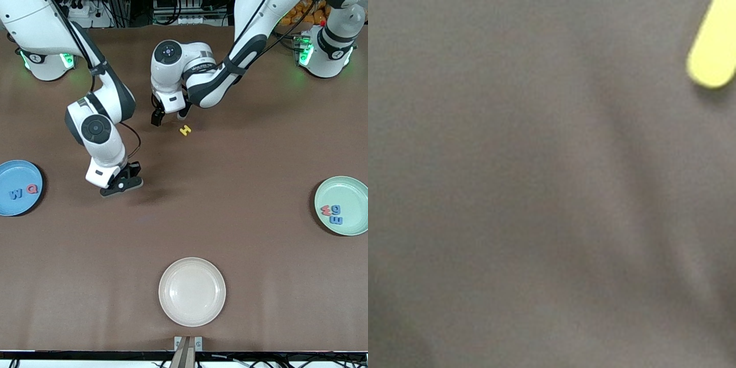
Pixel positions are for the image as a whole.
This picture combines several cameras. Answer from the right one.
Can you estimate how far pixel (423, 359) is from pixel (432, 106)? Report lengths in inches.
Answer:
Approx. 2.4 in.
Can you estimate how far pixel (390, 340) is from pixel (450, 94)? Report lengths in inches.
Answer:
Approx. 2.4 in.
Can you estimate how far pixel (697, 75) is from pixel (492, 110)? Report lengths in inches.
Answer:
Approx. 1.8 in.
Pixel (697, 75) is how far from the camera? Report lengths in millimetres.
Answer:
Approx. 134 mm.
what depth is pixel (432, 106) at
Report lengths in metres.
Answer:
Approx. 0.156 m.
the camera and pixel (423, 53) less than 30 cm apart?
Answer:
Yes.
